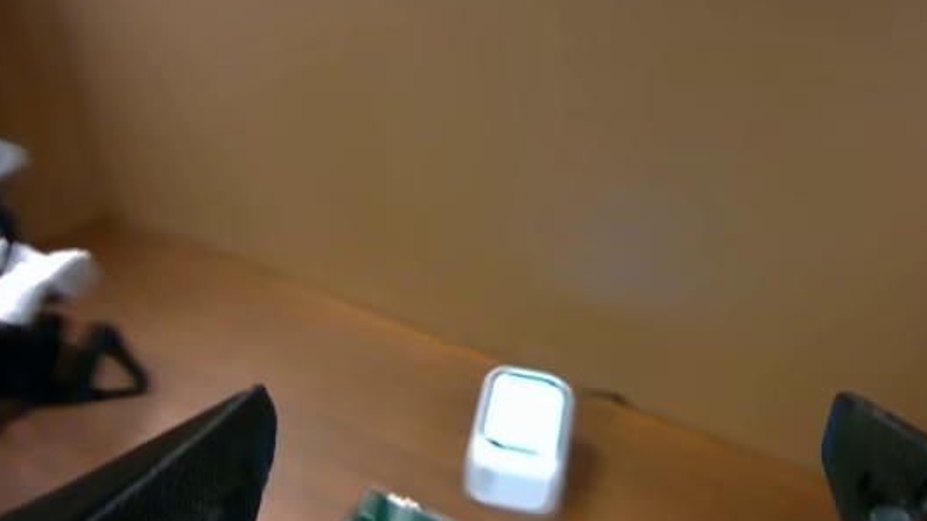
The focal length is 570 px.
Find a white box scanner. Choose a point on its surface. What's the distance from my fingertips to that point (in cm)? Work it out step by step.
Where the fingertips would meet: at (548, 420), depth ≈ 9.5 cm
White box scanner: at (517, 456), depth ≈ 56.0 cm
Ahead = object depth − fingertip depth = 56.0 − 9.5 = 46.5 cm
Right of the fingertips ≈ -3.2 cm
Down from the fingertips ≈ 20.8 cm
Straight-line distance = √(ahead² + right² + down²) = √(46.5² + (-3.2)² + 20.8²) = 51.0 cm
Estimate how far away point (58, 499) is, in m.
0.06
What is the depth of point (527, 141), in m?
0.58
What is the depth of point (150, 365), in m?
0.67
